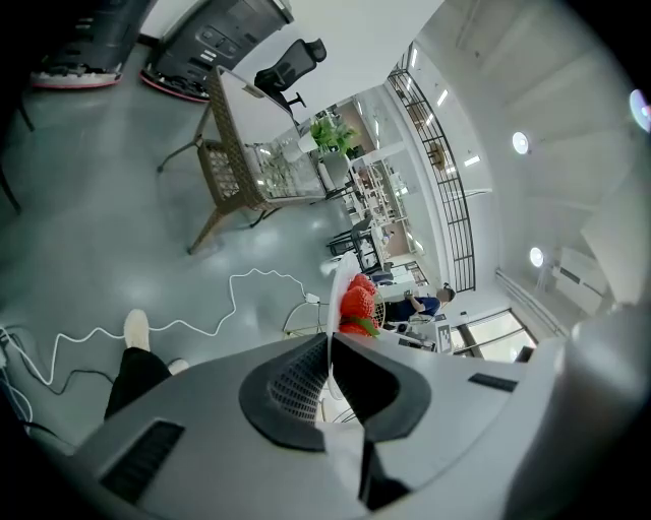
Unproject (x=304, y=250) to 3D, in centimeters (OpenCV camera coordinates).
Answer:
(-26.2, -10.6, 178.7)

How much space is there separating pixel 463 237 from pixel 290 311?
5581mm

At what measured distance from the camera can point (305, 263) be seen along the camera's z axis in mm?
1727

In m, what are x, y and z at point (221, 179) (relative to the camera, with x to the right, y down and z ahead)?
(-0.513, -0.391, 0.610)

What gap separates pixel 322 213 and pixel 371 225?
0.906 metres

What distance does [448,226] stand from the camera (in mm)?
4028

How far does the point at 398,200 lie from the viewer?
4.612 metres

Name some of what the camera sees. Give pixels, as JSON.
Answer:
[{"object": "white plate", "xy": [344, 273]}]

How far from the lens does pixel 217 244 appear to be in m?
0.843

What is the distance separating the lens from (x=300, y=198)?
603mm

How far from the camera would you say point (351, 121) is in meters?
4.787

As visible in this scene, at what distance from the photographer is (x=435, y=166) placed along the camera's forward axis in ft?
12.298

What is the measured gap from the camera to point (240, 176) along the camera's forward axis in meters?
0.373

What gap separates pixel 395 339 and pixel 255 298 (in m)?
1.015

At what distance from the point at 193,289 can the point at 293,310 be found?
0.814 metres

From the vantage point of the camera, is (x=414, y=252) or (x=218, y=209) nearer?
(x=218, y=209)

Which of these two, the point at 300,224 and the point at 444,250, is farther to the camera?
the point at 444,250

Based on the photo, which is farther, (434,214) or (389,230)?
(389,230)
